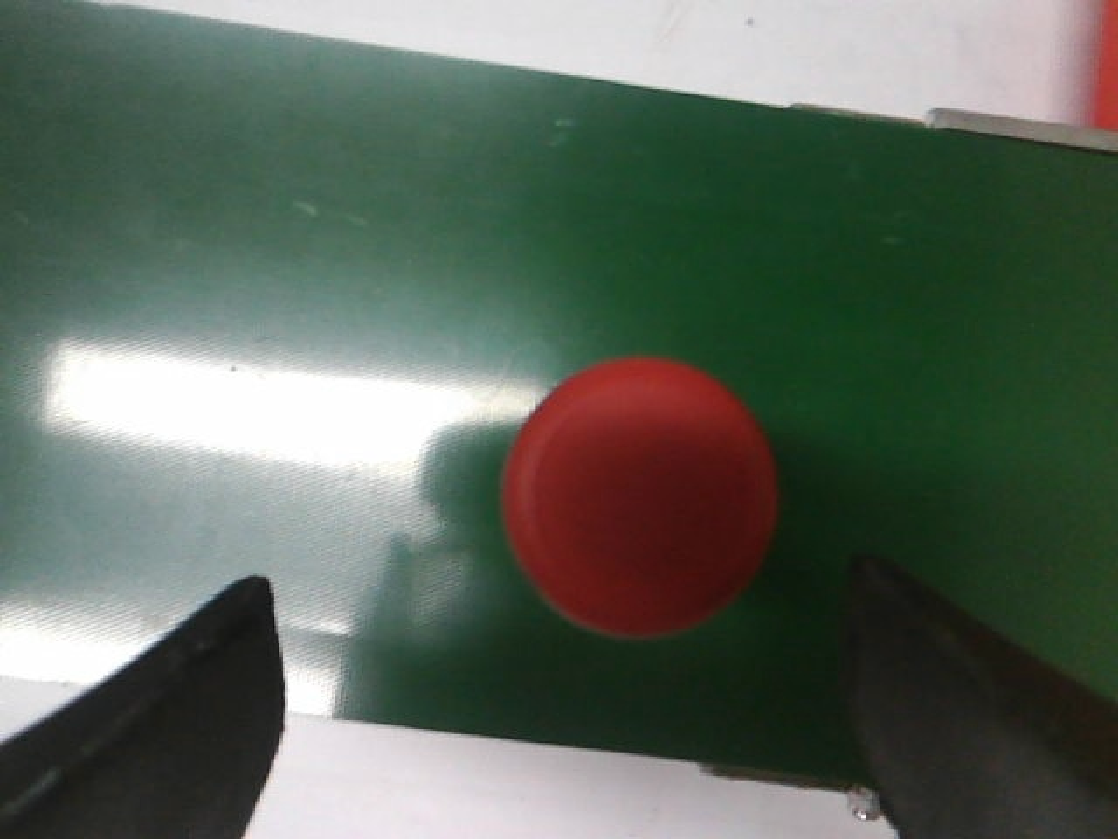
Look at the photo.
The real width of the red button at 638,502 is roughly 4.4cm.
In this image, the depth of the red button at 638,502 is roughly 13.4cm.
